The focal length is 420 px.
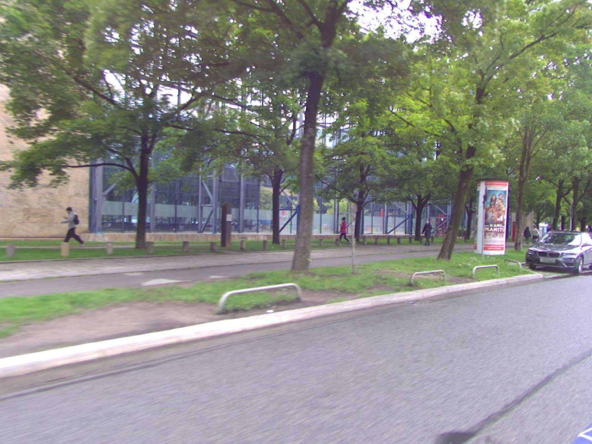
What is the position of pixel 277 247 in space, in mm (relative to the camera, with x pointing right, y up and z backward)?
(-907, -1151, -19454)

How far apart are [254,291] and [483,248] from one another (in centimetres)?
1703

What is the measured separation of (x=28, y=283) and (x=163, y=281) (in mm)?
2714

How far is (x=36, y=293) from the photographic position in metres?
6.88

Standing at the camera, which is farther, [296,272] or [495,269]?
[495,269]

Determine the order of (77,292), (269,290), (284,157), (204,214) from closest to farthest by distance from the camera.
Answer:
(77,292), (269,290), (284,157), (204,214)

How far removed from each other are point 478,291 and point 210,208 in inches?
869

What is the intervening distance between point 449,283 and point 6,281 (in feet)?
34.4

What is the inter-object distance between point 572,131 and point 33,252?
23.4m

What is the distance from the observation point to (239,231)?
3240 cm

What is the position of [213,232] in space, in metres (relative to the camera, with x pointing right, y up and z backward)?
(-5.65, -0.67, -28.03)

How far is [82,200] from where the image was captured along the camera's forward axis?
23105 millimetres

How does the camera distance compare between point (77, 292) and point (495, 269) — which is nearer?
point (77, 292)

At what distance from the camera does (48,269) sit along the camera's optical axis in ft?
31.8

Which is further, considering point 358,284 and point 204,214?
point 204,214

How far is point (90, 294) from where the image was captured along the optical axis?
7.16 m

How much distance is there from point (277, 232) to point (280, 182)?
2533mm

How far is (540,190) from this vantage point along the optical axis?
4163 cm

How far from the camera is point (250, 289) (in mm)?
8546

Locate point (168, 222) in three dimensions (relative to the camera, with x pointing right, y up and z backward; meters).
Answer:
(-9.29, -0.04, -29.67)

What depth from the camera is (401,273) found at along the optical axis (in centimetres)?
1331

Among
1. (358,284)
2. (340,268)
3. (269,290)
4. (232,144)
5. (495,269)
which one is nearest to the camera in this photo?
(269,290)

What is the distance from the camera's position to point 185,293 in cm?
781
